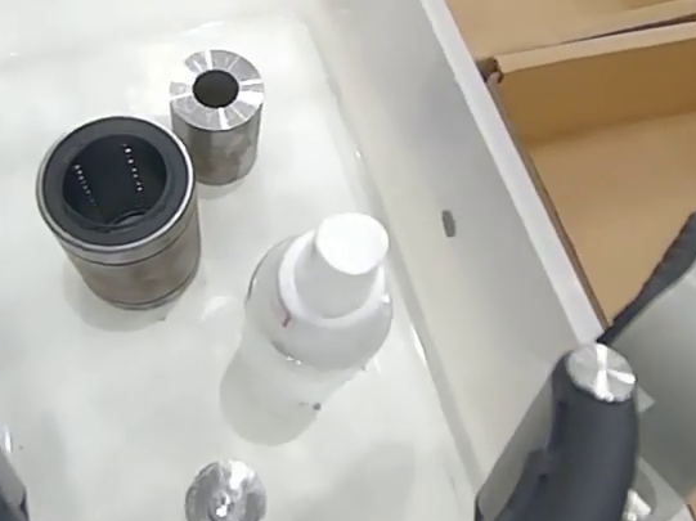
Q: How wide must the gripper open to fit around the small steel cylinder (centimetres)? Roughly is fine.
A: 3 cm
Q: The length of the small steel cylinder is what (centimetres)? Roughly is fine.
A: 6 cm
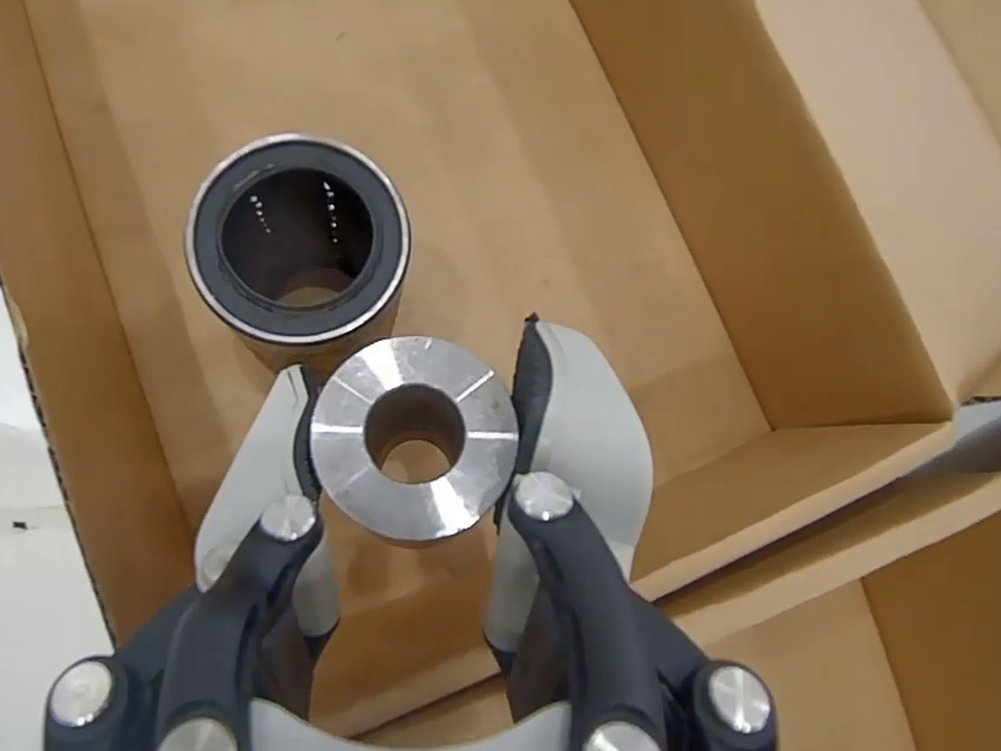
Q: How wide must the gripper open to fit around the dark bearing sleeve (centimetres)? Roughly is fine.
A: 5 cm
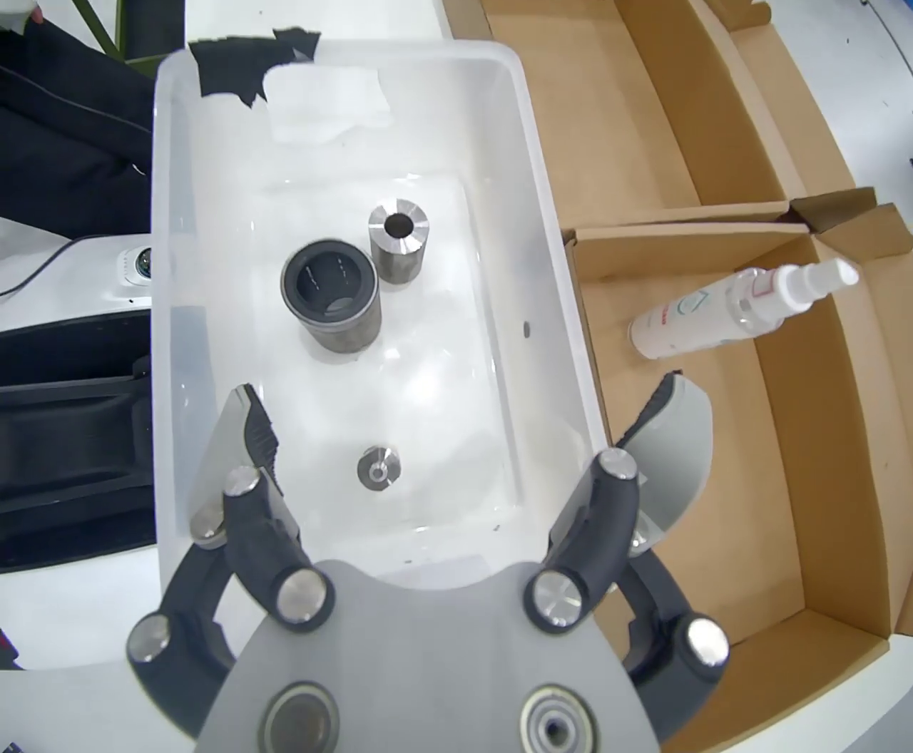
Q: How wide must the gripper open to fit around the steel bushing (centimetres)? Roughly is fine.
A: 3 cm
